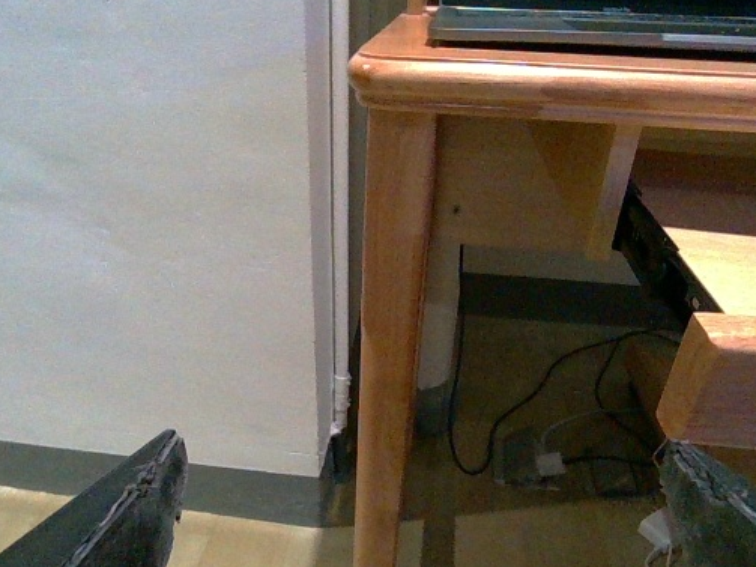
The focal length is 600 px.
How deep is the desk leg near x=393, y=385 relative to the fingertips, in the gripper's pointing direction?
27.4 cm in the pointing direction.

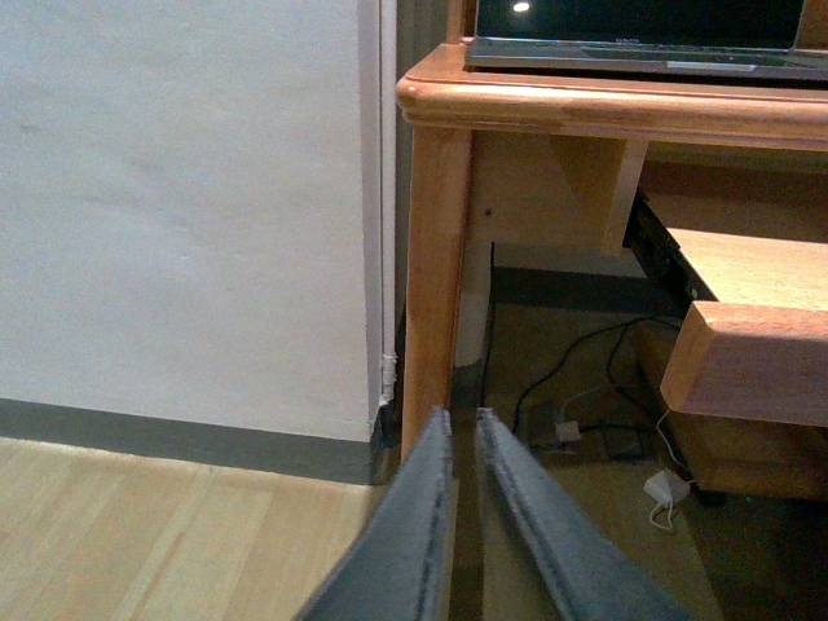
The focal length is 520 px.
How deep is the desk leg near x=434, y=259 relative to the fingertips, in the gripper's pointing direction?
26.6 cm in the pointing direction.

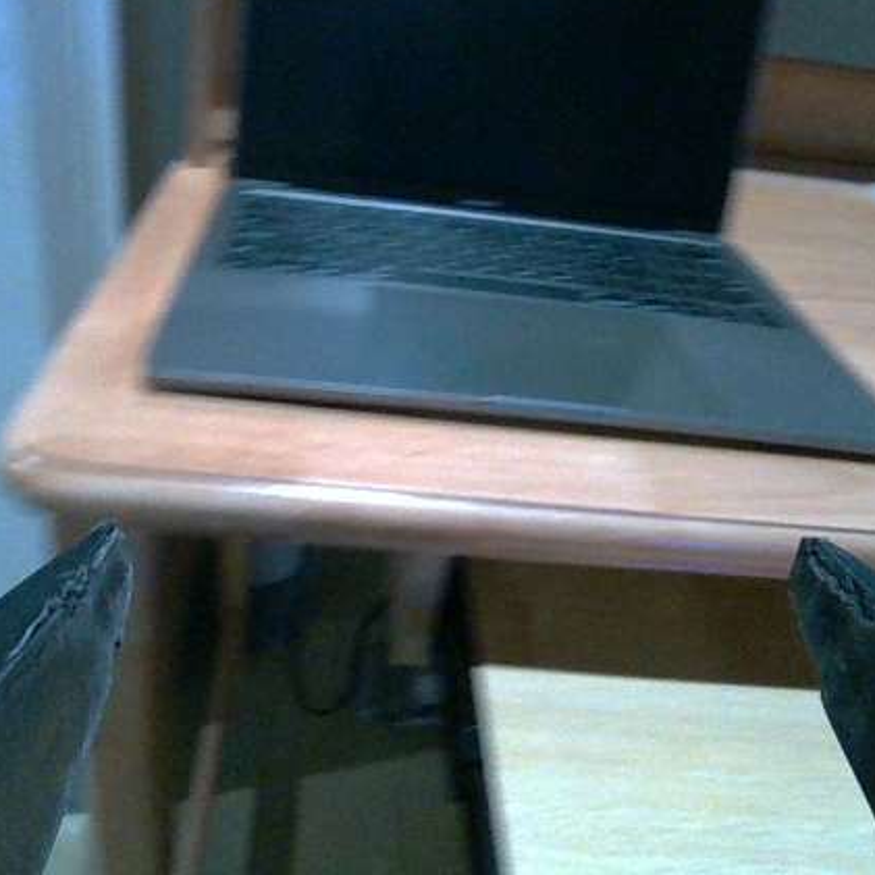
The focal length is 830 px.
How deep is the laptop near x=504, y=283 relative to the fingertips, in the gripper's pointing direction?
29.8 cm in the pointing direction.

